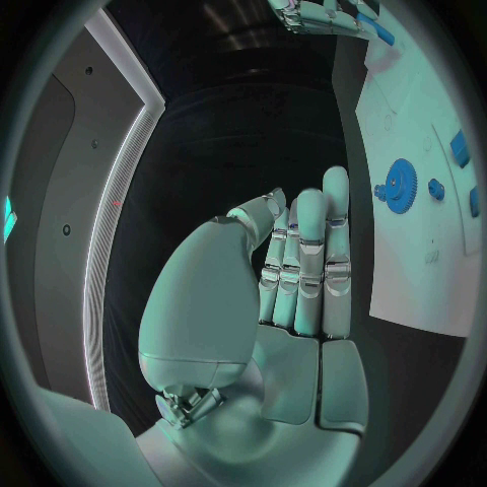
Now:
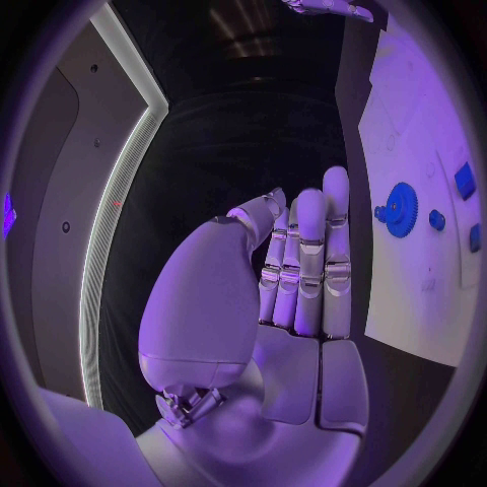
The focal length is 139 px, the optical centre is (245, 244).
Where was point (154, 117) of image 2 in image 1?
[151, 114]
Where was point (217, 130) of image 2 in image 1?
[215, 124]
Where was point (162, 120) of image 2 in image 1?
[159, 117]
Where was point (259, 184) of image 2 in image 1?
[258, 174]
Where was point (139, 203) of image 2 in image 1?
[139, 201]
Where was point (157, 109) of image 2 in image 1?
[154, 106]
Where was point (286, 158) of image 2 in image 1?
[285, 148]
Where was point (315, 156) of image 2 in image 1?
[313, 145]
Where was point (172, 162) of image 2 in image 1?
[171, 159]
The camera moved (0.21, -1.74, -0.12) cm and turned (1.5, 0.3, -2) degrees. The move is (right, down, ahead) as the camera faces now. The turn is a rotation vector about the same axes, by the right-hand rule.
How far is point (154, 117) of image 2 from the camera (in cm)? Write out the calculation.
Match in image 1: (151, 114)
Lens distortion: too large to triangulate
Depth ≈ 116.4 cm
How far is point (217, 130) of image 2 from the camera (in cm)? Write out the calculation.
Match in image 1: (215, 124)
Lens distortion: too large to triangulate
Depth ≈ 86.4 cm
